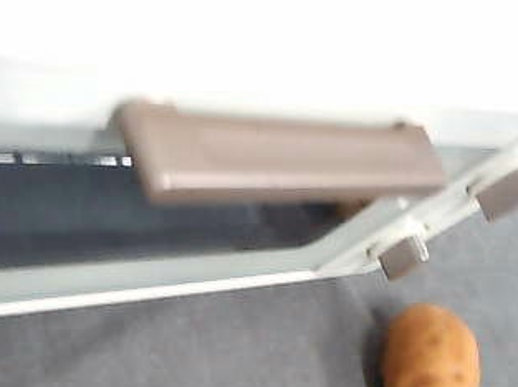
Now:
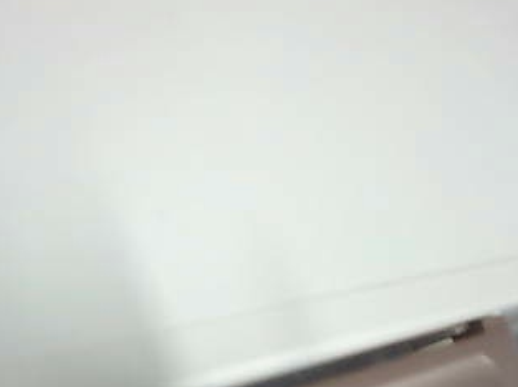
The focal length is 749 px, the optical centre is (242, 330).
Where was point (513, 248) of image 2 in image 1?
[428, 65]
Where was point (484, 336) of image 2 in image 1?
[405, 132]
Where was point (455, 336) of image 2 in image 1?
[383, 129]
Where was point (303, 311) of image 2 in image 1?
[264, 52]
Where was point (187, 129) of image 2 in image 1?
out of view
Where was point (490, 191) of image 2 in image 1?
[412, 23]
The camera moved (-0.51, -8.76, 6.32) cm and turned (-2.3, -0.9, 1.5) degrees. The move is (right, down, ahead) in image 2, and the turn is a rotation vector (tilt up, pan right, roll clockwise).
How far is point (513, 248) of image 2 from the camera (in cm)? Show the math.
In image 1: (428, 65)
Lens distortion: small
With the camera's turn undone = (428, 65) rotated by (2.3, 0.9, -1.5) degrees = (436, 24)
Shift in y = 24 − 248 = -224 px
Pixels from centre = 24 − 330 = -306 px
Depth = (focal length × move down − pixels from centre × move ahead) / shift = (749 × (-8.76) − (-306) × 6.32) / (-224) = (-6561.24 − (-1933.92)) / (-224) = -4627.32 / (-224) = 20.7 cm
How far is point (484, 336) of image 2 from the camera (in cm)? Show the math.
In image 1: (405, 132)
Lens distortion: small
With the camera's turn undone = (405, 132) rotated by (2.3, 0.9, -1.5) degrees = (414, 94)
Shift in y = 94 − 336 = -242 px
Pixels from centre = 94 − 330 = -236 px
Depth = (focal length × move down − pixels from centre × move ahead) / shift = (749 × (-8.76) − (-236) × 6.32) / (-242) = (-6561.24 − (-1491.52)) / (-242) = -5069.72 / (-242) = 20.9 cm
